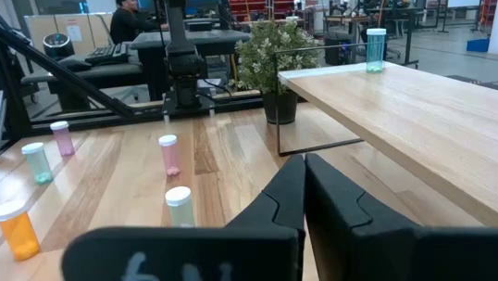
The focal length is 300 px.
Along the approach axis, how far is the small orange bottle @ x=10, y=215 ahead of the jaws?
6.4in.
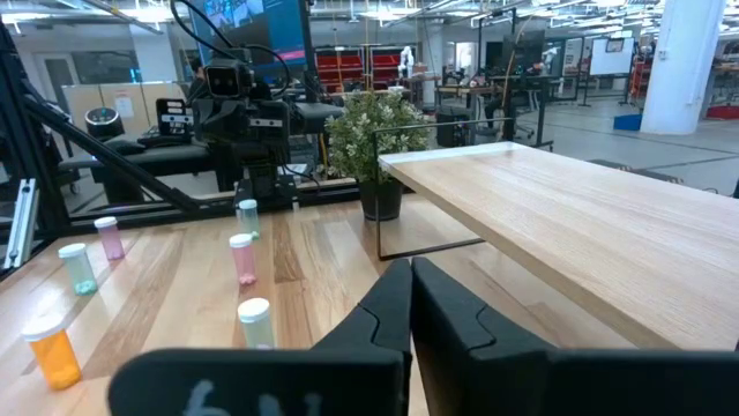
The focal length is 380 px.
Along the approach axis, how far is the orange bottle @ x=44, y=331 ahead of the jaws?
6.5in.
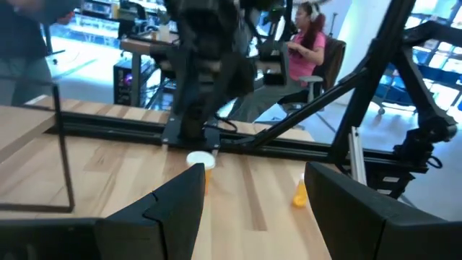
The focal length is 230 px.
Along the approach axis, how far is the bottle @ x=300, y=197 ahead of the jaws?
10.0in.
